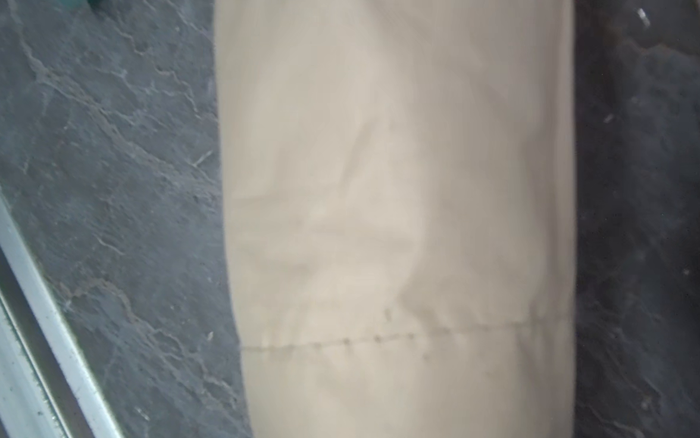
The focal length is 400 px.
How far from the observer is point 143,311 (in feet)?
0.414

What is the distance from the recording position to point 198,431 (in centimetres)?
11.8

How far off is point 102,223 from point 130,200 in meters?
0.012

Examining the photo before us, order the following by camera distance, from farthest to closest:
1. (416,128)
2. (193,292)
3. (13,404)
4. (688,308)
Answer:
(13,404) → (193,292) → (688,308) → (416,128)

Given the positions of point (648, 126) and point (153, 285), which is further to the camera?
point (153, 285)

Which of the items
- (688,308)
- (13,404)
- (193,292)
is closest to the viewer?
(688,308)

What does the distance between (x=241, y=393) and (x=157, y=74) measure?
89 mm

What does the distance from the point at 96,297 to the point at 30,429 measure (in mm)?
49

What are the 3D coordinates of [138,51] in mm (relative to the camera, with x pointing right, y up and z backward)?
(-60, 45, -132)

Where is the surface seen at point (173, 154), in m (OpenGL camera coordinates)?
(-0.050, 0.017, -0.126)

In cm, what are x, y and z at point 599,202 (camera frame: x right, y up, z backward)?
(5.9, 0.4, -8.8)

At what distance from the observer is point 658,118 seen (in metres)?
0.086

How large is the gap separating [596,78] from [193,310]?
0.121 meters

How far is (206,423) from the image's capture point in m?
0.117

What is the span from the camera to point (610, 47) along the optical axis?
0.090 metres

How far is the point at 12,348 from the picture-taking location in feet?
0.468

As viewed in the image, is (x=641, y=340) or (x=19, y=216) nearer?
(x=641, y=340)

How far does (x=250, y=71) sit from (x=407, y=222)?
3.5 cm

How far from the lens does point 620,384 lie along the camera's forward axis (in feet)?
0.273

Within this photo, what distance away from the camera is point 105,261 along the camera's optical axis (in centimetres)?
13.2

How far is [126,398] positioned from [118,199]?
0.056m

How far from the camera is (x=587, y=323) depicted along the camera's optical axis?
87mm
